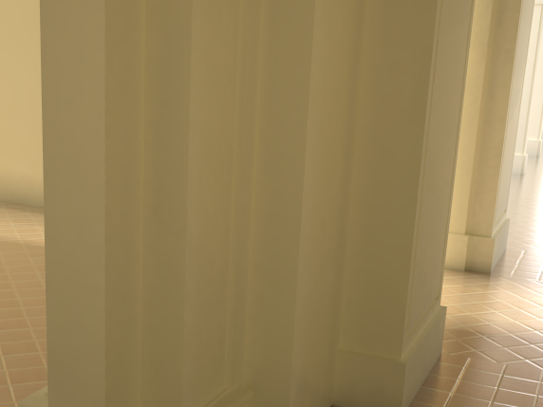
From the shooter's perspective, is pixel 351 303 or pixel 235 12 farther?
pixel 351 303

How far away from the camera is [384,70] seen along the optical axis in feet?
18.0

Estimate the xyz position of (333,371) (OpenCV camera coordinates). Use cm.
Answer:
(44, 119, 584)

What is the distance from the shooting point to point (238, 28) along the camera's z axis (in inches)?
177

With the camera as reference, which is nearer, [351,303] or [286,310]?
[286,310]

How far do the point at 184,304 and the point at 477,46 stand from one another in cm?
633

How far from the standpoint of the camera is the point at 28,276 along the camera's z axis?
8.71 m

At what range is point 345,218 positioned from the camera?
5.61 m

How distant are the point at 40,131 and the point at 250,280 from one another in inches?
311

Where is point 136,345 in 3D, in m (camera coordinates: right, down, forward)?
(-0.72, 0.76, 4.37)

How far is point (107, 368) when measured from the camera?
4126 millimetres

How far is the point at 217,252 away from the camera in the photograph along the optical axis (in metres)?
4.58

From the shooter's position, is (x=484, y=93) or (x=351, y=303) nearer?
(x=351, y=303)

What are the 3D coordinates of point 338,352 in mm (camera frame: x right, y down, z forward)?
(477, 1061, 5851)

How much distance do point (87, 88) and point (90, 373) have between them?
55.4 inches

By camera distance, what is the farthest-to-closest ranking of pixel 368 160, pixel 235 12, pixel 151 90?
1. pixel 368 160
2. pixel 235 12
3. pixel 151 90

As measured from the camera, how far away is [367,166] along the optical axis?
18.4 feet

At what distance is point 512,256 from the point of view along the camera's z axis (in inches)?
424

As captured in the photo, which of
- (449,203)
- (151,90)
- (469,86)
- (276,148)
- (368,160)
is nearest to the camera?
(151,90)

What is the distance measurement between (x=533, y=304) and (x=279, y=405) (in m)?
4.58

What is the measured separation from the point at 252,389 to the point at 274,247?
36.5 inches

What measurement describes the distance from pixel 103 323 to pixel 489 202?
6.69 m

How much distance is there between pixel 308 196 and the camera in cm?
486
